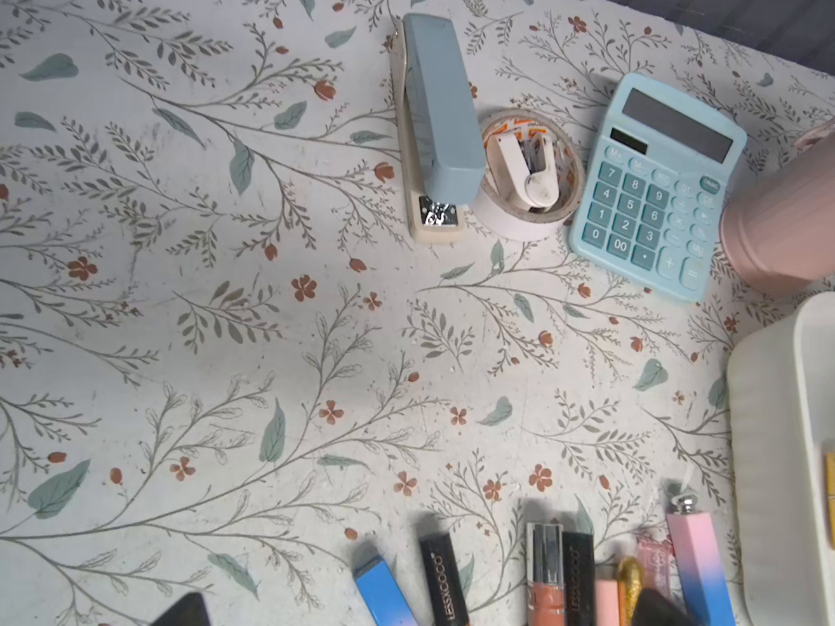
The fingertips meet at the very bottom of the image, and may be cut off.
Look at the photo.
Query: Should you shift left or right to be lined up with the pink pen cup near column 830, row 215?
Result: right
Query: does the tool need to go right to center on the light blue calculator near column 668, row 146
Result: yep
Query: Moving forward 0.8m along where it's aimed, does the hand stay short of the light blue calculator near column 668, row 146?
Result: nope
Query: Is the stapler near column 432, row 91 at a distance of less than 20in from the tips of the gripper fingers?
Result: yep
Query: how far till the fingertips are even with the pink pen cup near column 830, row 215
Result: 0.250m
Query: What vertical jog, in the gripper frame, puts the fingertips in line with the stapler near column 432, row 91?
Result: 0.113m up
